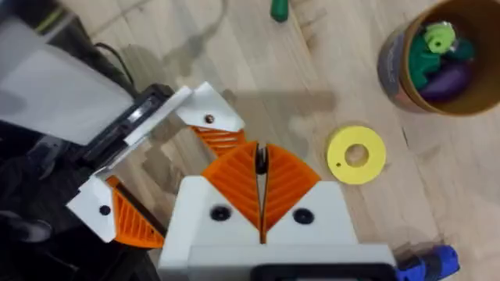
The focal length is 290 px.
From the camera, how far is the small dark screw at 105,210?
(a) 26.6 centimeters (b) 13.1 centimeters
a
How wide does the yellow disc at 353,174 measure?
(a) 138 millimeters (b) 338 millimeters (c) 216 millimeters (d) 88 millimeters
d
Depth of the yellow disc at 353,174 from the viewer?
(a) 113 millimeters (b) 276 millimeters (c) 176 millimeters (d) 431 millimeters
d
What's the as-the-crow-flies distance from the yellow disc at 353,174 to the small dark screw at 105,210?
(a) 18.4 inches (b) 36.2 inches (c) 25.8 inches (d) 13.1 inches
d
